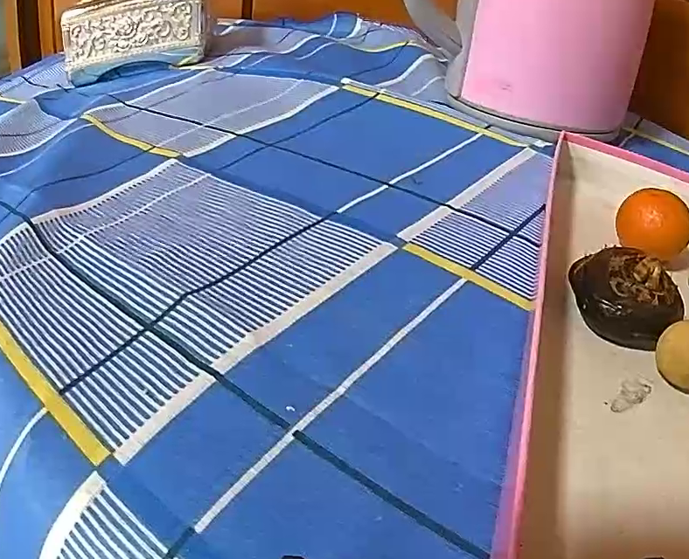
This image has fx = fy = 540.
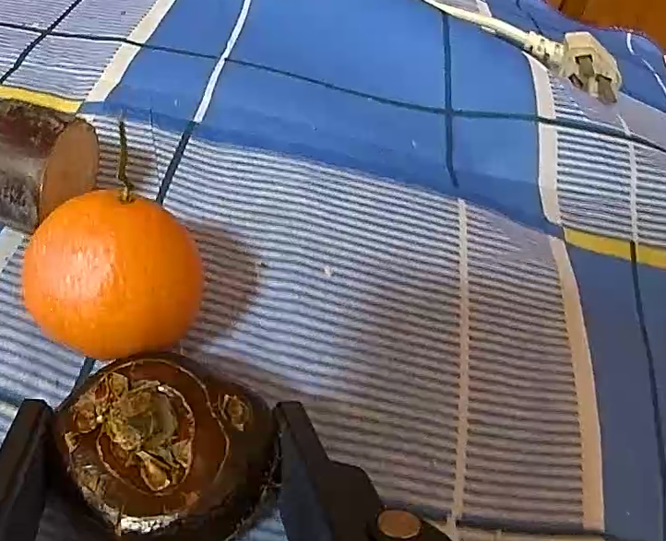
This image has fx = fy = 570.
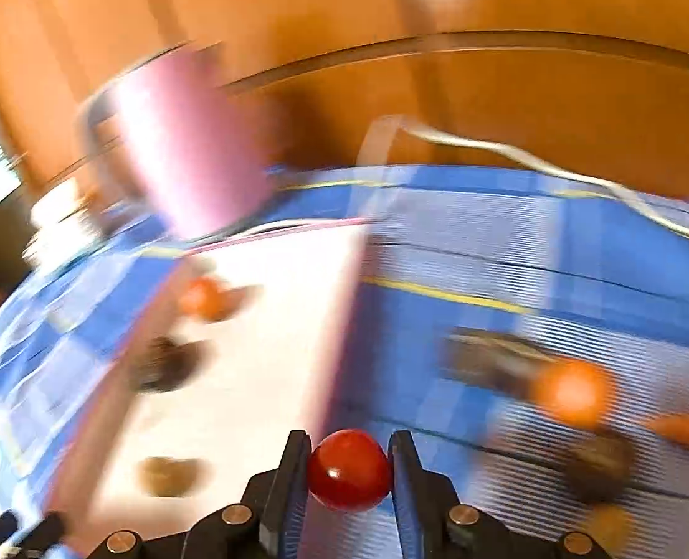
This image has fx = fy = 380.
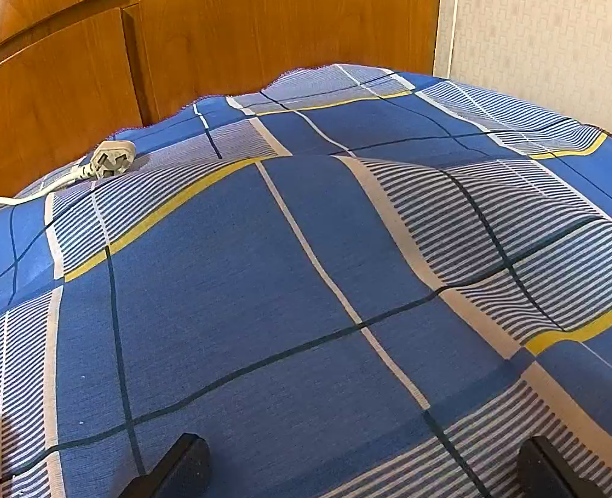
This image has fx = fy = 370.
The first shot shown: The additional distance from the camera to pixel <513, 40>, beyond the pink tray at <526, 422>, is two hundred fifteen millimetres.
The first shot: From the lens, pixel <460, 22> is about three hundred sixty-one millimetres away.
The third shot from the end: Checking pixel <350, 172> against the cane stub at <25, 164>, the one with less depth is the cane stub at <25, 164>.
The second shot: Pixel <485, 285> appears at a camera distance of one hundred seventy-one millimetres.
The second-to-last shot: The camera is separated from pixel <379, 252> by three hundred thirty millimetres.
